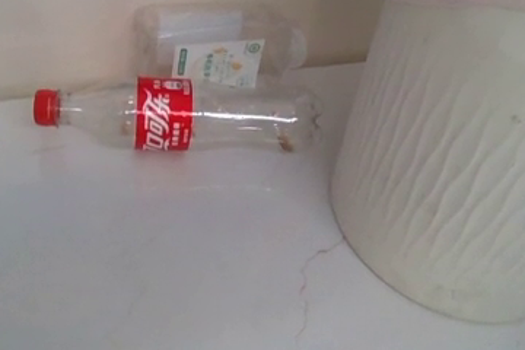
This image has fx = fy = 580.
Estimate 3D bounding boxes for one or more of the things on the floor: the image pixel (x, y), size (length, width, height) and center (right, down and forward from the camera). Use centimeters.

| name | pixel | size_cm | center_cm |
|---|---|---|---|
| clear plastic bottle | [152, 113] | [24.3, 5.7, 6.1] | [-6.6, -4.8, 49.3] |

